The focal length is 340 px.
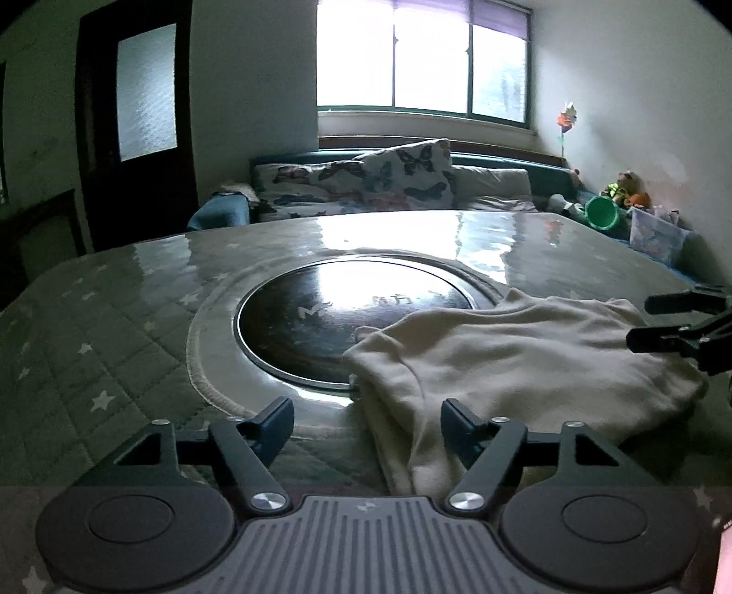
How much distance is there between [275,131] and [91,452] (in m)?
2.065

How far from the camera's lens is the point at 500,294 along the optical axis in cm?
35.5

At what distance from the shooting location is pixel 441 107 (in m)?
2.502

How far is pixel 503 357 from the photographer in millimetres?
220

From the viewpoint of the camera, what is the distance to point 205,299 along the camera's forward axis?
1.119 ft

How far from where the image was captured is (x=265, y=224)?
58.3 centimetres

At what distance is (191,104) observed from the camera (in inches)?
60.07

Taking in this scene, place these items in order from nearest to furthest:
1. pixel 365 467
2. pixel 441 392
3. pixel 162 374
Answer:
pixel 365 467 → pixel 441 392 → pixel 162 374

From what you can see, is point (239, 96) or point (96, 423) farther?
point (239, 96)

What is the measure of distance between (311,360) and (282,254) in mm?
238

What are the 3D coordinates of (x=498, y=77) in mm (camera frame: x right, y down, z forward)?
(1203, -2261, 2392)

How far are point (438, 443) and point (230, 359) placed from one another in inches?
7.06

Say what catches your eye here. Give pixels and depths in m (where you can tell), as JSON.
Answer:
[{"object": "dark round inset plate", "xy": [348, 311], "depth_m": 0.327}, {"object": "cream garment", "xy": [526, 357], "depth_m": 0.217}, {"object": "green bucket", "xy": [604, 213], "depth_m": 1.773}, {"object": "clear box", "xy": [654, 233]}, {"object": "quilted table", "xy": [115, 343], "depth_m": 0.264}]

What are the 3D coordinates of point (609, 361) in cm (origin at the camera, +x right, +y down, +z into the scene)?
(18.4, 3.1, 21.2)

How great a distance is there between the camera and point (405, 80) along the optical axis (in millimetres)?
2327

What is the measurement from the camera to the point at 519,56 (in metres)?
2.283

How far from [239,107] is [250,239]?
5.588ft

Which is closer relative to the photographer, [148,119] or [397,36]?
[148,119]
